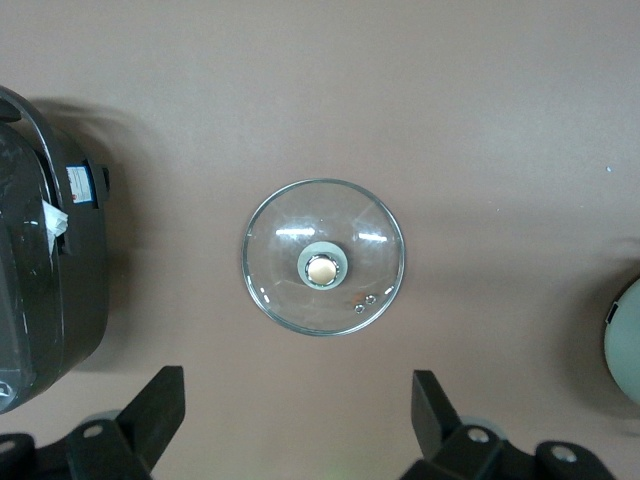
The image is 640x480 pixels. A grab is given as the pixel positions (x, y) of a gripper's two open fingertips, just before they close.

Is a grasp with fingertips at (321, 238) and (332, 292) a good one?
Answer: Yes

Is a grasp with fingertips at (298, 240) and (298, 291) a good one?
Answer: No

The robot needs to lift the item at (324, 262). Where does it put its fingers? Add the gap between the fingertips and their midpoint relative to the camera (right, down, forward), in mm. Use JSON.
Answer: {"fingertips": [[323, 240], [323, 291]], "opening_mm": 74, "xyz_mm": [0, 31, 546]}

